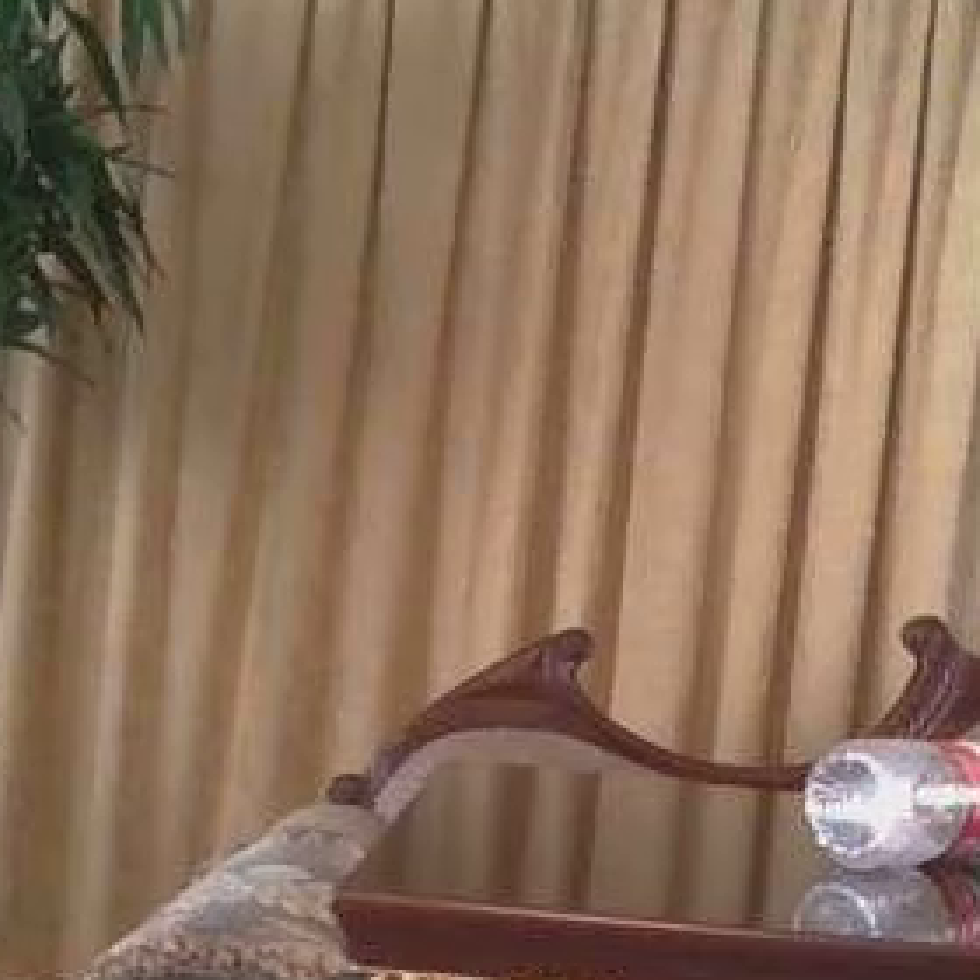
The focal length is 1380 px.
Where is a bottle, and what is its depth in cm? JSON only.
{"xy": [883, 799], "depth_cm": 66.4}
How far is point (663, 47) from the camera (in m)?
2.599
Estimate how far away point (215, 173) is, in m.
2.545
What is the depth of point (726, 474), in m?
2.642
